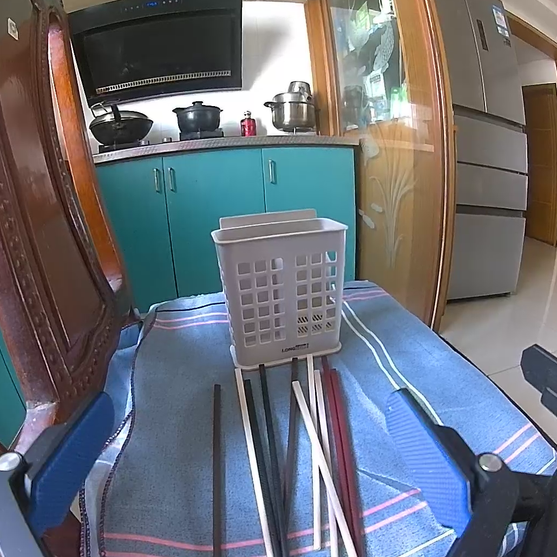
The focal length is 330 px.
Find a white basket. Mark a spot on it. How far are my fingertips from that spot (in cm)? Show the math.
Where the fingertips would meet: pixel (248, 386), depth ≈ 13.1 cm
White basket: pixel (282, 266), depth ≈ 34.3 cm
Forward = object depth - fingertip depth = 34.3 - 13.1 = 21.2 cm
Right of the fingertips ≈ 3.4 cm
Down from the fingertips ≈ -6.9 cm
Total distance = √(forward² + right² + down²) = √(21.2² + 3.4² + (-6.9)²) = 22.6 cm
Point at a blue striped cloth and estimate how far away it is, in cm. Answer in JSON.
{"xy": [146, 498], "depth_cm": 20.3}
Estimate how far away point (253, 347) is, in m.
0.376
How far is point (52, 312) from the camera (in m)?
0.217
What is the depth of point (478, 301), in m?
1.483
